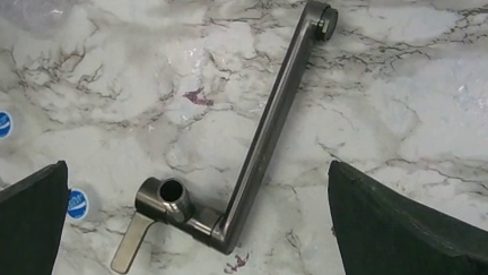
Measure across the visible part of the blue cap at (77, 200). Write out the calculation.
True size ≈ 2.6 cm
Edges: (77, 189), (77, 218)
Size in the image = 218 - 189 = 29 px
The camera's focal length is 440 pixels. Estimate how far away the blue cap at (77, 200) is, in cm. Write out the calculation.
Distance from the camera = focal length · true size / size in the image = 440 · 2.6 / 29 = 39.4 cm
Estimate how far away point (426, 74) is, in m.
0.296
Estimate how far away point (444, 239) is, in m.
0.082
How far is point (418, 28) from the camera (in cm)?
29.9
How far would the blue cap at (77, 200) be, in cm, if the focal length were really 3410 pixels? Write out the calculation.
Distance from the camera = focal length · true size / size in the image = 3410 · 2.6 / 29 = 305.7 cm
